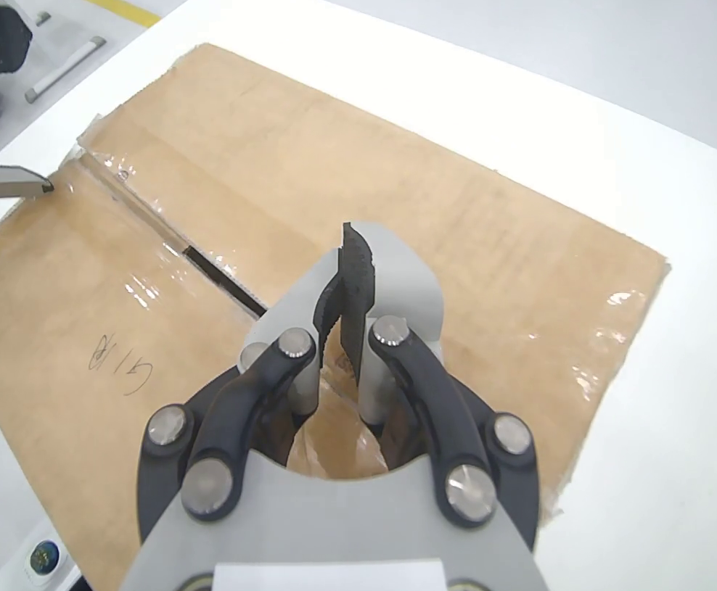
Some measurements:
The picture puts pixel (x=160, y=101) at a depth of 0.207 m.
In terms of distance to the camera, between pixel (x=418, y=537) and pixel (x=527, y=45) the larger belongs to pixel (x=527, y=45).
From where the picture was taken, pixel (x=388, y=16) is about 1.286 m away.
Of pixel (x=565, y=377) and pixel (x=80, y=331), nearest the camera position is pixel (x=565, y=377).
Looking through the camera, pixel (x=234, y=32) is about 0.473 m away.
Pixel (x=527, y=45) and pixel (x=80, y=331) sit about 1.550 m from each other.
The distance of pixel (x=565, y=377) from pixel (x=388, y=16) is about 1.657 m.
